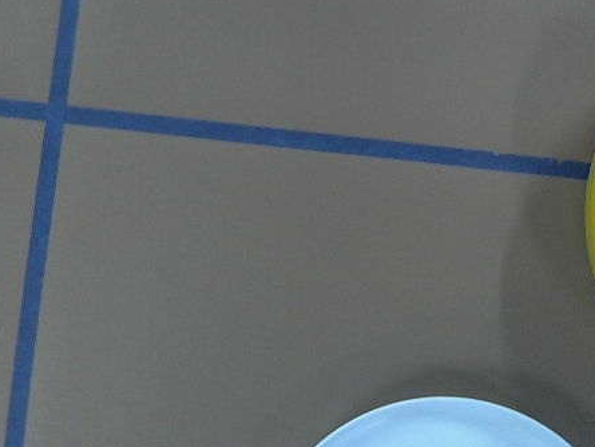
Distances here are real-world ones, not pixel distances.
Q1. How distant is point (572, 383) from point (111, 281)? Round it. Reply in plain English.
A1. Between point (111, 281) and point (572, 383), the distance is 0.25m.

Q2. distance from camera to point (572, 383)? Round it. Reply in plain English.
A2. From the look of it, point (572, 383) is 0.31m from the camera.

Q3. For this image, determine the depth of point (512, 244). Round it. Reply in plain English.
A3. Seen from the camera, point (512, 244) lies at a depth of 0.32m.

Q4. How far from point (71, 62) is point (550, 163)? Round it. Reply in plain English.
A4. The real-world distance between point (550, 163) and point (71, 62) is approximately 0.26m.

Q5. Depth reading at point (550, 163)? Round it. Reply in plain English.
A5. Point (550, 163) is at a depth of 0.32m.

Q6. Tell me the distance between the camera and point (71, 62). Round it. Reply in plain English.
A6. Point (71, 62) lies at roughly 0.34m from the camera.

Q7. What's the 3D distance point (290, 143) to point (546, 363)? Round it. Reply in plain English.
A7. From point (290, 143) to point (546, 363) it is 0.18m.

